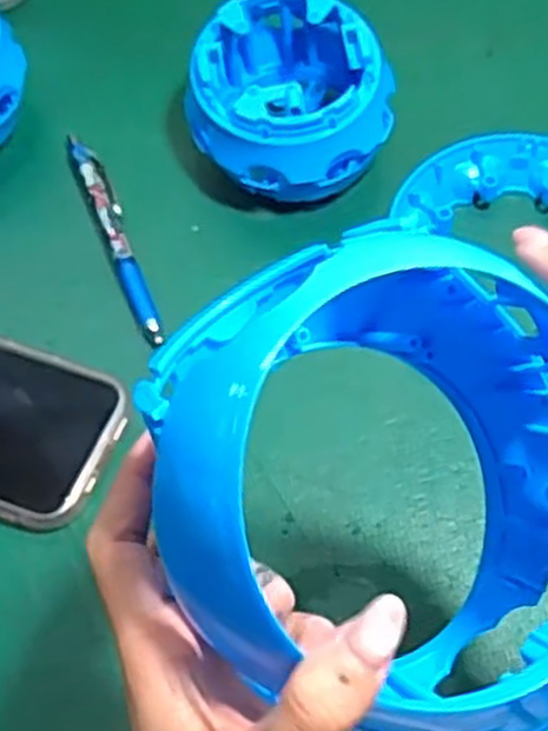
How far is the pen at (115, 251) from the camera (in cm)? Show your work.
Edges: (74, 137), (159, 347)
True size across the view ≈ 11.9 cm
Size in the image = sqrt((159 - 74)^2 + (347 - 137)^2) = 227 px
Focal length ≈ 910 px
Distance from the camera = focal length * true size / size in the image = 910 * 11.9 / 227 = 47.7 cm
